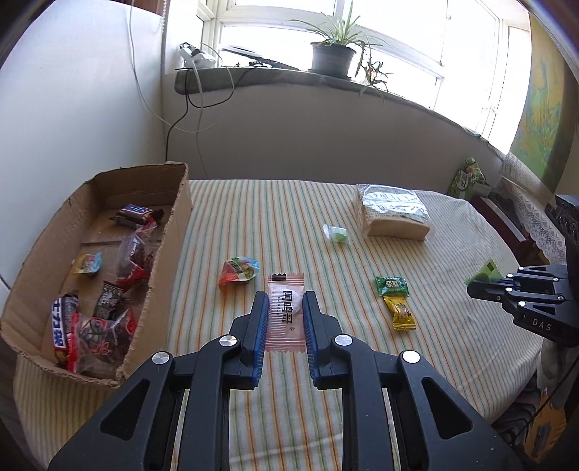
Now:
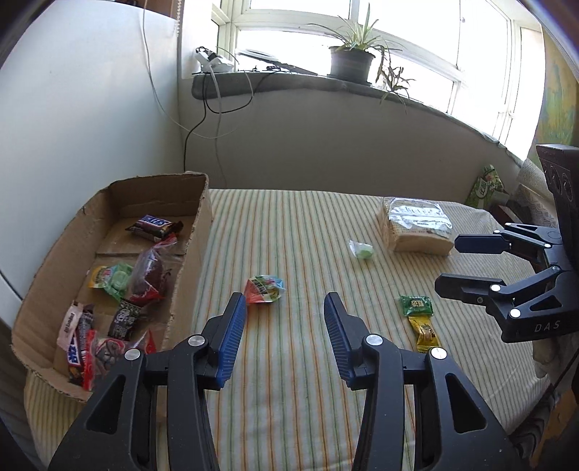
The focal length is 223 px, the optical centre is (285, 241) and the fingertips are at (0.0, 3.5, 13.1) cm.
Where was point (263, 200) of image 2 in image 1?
[241, 190]
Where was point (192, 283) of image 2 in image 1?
[170, 266]
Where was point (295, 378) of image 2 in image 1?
[271, 353]
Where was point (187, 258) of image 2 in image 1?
[164, 243]
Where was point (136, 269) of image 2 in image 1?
[120, 253]
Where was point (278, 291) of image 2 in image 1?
[253, 270]
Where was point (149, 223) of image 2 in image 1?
[132, 211]
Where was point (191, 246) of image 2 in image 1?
[169, 232]
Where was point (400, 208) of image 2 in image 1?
[374, 194]
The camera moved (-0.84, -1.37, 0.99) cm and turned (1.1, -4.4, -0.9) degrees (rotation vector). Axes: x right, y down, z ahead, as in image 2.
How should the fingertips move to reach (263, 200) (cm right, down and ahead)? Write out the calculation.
In image 1: (241, 190)
Lens distortion: small
With the camera's turn undone = (241, 190) rotated by (-1.1, 4.4, 0.9) degrees = (259, 195)
Parallax in y = 195 − 200 = -5 px, too small to triangulate
Depth by eye ≈ 32.4 cm
Right of the camera = (x − centre x) × depth ÷ focal length = (263 − 285) × 32.4 ÷ 223 = -3.2 cm
Down from the camera = (y − centre y) × depth ÷ focal length = (200 − 241) × 32.4 ÷ 223 = -6.0 cm
From the fingertips = (right, down, depth) − fingertips = (-3.2, -6.0, 32.4) − (0.0, 3.5, 13.1) = (-3.2, -9.5, 19.3) cm
Between the fingers? no
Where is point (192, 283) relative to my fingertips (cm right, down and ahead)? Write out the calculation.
In image 1: (170, 266)
Lens distortion: too large to triangulate
Depth by eye ≈ 17.8 cm
Right of the camera ≈ -8.0 cm
Down from the camera ≈ 3.6 cm
From the fingertips = (right, down, depth) − fingertips = (-8.0, 3.6, 17.8) − (0.0, 3.5, 13.1) = (-8.0, 0.1, 4.7) cm
Between the fingers? no
